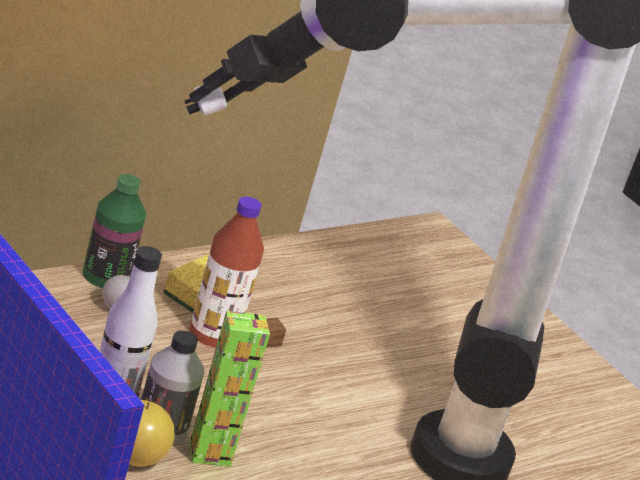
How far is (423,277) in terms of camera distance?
9.438 feet

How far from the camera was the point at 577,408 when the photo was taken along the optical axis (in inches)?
105.63

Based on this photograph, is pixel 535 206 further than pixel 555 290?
No

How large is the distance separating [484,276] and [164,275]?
1.679 feet

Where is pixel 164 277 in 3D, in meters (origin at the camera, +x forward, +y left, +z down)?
(2.697, 0.214, 0.052)

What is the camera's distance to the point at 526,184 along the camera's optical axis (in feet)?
7.497

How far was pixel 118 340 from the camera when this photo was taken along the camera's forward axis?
7.639 feet

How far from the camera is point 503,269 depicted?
2.337 metres

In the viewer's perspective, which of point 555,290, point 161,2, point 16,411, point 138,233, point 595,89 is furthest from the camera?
point 555,290

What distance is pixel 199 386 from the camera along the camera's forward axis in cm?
235.7

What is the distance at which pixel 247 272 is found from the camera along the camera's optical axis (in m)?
2.529

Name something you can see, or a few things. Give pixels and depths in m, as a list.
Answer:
- box [229, 388]: 2.310 m

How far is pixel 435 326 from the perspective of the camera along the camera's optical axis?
2.770 meters

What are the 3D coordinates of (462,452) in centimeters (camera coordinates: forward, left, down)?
(245.6, -17.9, 26.6)

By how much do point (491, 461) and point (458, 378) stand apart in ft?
0.462

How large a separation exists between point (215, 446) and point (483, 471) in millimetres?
343

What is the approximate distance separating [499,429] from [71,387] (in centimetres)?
96.2

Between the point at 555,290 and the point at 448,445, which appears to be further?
the point at 555,290
